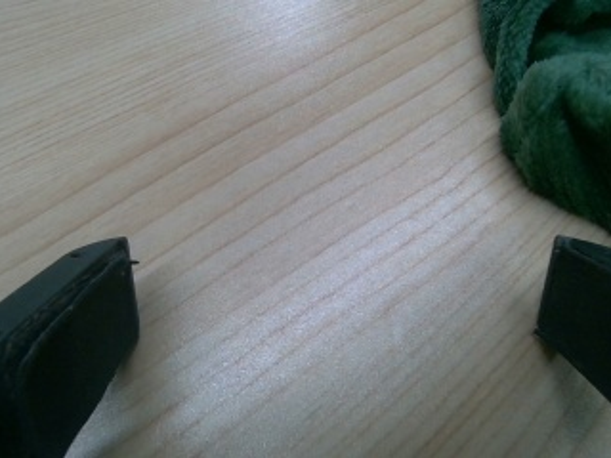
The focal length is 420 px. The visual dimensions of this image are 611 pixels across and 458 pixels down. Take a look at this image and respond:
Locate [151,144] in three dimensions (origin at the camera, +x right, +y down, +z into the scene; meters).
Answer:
(-0.044, -0.025, 0.118)

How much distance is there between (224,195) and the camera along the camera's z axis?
111 mm

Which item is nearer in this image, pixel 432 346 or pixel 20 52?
pixel 432 346

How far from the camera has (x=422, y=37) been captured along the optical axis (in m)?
0.139

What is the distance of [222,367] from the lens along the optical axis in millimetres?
91

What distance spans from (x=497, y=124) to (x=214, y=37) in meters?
0.094

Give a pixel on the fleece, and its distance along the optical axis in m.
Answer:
(600,105), 0.098 m

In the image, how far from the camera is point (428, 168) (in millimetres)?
115

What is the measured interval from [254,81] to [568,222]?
9.7cm

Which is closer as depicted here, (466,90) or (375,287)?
(375,287)

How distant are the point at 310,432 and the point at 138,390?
38mm

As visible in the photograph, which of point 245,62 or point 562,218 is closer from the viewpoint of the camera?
point 562,218

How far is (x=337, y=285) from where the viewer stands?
100 mm

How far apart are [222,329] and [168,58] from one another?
9.2 cm

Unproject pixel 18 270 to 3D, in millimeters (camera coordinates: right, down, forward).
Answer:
(-72, 10, 100)

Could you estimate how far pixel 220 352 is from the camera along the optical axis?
0.093m

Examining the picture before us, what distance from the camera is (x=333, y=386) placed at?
0.294 feet

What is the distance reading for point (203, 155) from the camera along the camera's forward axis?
0.382ft
